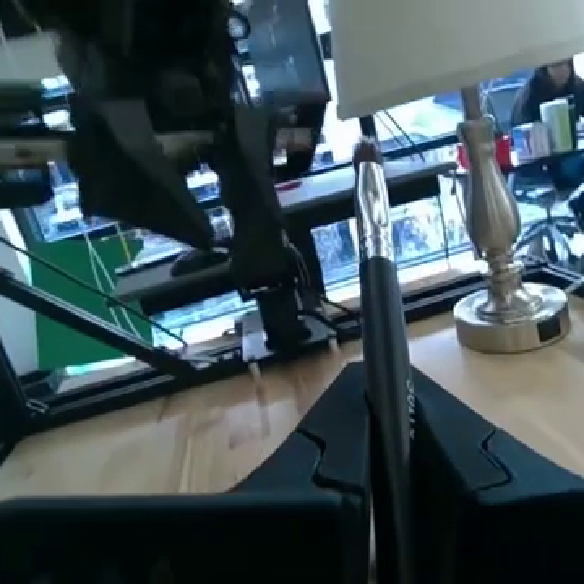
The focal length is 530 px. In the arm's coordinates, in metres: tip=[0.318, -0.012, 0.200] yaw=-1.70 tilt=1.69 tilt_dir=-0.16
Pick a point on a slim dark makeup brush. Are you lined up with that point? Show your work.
Slim dark makeup brush: pixel (373, 309)
Going straight down, the gripper lands at: (387, 383)
Gap right in the picture ≈ 0.001 m
Gap up in the picture ≈ -0.010 m (as if seen from straight overhead; perspective puts the point's pixel above the landing spot)
Picture right, in the arm's axes = (cos(yaw), sin(yaw)) = (cos(-1.70), sin(-1.70)) = (-0.129, -0.992)
Picture up, in the arm's axes = (-sin(yaw), cos(yaw)) = (0.992, -0.129)
Move = gap right × picture right + gap up × picture up = 0.001 × (-0.129, -0.992) + (-0.010) × (0.992, -0.129) = (-0.010, 0.000) m
New position = tip + move = (0.318, -0.012) + (-0.010, 0.000) = (0.308, -0.012) m
Length of the move = √((-0.010)² + 0.000²) = 0.010 m
Lined up (within 0.02 m)? 0.010 < 0.02, so yes
